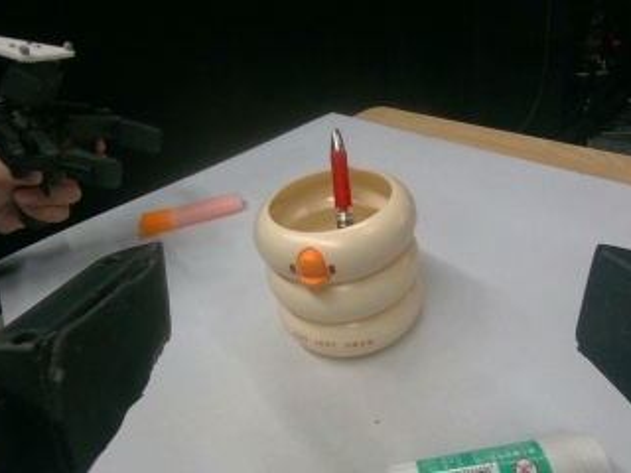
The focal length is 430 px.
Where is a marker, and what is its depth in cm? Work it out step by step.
Position in the image: (190, 213)
Opposite edges: (139, 227), (239, 199)
Apparent span = √((239 − 139)² + (227 − 199)²) = 104 px
Actual span ≈ 11.3 cm
Depth = focal length × actual span ÷ apparent span = 430 × 11.3 ÷ 104 = 46.7 cm
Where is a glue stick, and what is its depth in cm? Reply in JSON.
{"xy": [503, 454], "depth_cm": 19.4}
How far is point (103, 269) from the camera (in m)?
0.077
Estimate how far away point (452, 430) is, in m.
0.233
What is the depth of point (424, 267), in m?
0.349
